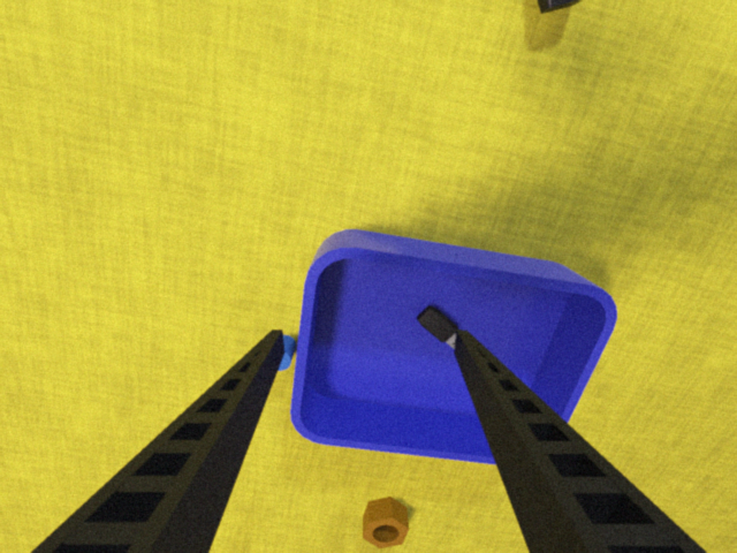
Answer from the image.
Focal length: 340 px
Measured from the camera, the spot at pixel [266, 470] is 0.309 meters away.
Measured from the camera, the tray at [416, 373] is 0.269 meters away.
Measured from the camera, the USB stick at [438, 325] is 0.245 meters away.
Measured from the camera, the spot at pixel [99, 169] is 0.213 meters away.
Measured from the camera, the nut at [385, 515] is 0.308 meters away.
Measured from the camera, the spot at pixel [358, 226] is 0.229 meters away.
